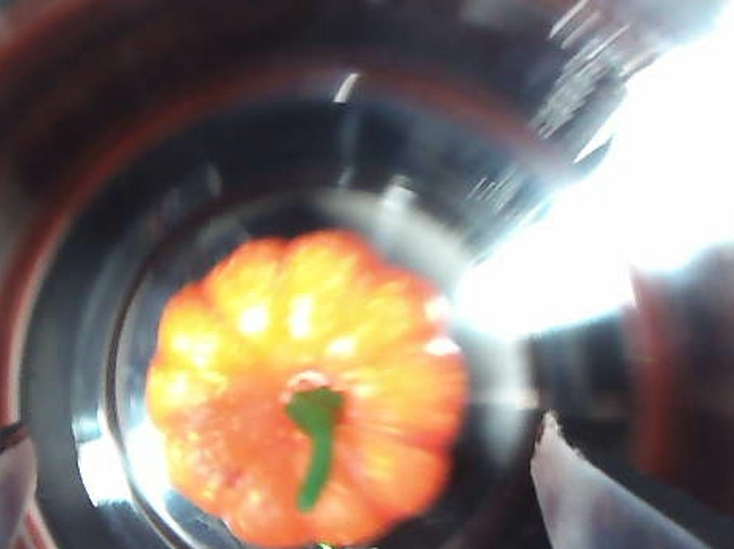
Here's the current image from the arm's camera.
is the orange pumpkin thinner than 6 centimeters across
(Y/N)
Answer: N
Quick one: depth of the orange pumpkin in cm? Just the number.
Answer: 16.3
